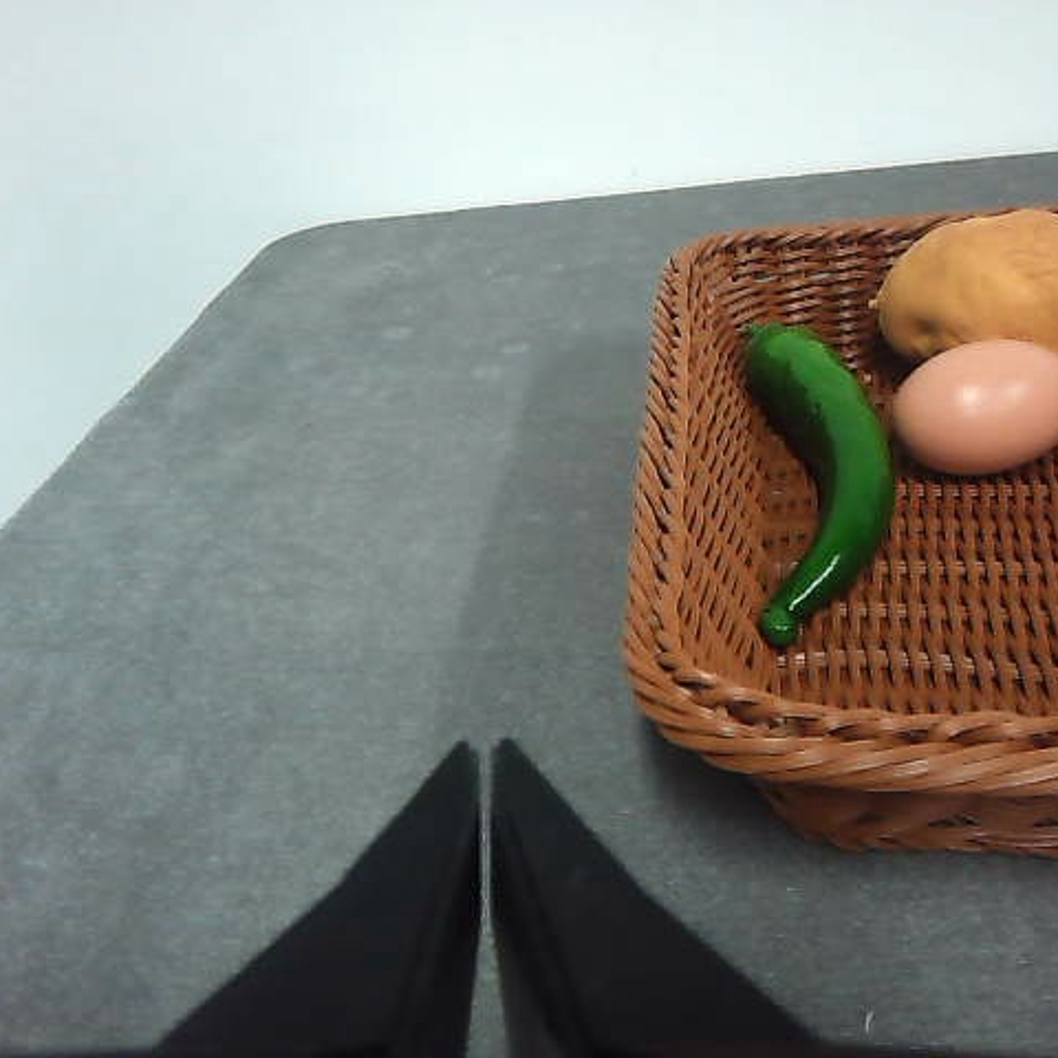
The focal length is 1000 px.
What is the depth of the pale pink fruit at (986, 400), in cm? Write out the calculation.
Real size ≈ 4.3 cm
Opposite edges: (977, 345), (998, 473)
Apparent size = √((998 - 977)² + (473 - 345)²) = 130 px
Distance from the camera = focal length · real size / apparent size = 1000 · 4.3 / 130 = 33.1 cm
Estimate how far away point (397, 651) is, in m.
0.323
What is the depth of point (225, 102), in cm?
70.7
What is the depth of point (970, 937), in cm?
21.8
